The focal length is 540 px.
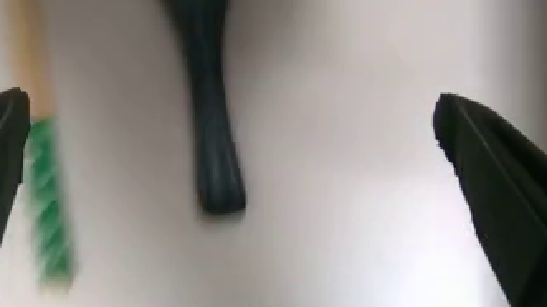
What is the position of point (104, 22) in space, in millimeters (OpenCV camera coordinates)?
(-77, -60, 234)

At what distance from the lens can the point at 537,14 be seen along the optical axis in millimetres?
239

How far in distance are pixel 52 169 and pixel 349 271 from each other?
0.14 m

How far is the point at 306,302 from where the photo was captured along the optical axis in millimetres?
246

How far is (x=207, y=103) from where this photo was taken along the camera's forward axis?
232 millimetres

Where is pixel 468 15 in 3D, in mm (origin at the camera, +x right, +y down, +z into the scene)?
(85, -61, 247)

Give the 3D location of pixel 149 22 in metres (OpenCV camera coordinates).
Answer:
(-0.056, -0.060, 0.236)

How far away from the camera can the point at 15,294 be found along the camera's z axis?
23.2 cm

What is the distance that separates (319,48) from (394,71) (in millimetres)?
34

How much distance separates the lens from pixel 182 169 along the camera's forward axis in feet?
0.79

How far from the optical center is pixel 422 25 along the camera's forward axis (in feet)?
0.81

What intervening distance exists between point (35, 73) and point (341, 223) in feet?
0.50

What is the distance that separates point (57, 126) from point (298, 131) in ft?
0.36

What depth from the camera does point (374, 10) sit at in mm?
247

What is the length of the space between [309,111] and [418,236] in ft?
0.24

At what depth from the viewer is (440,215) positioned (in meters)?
0.25

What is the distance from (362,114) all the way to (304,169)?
0.116 ft

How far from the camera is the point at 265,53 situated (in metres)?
0.24
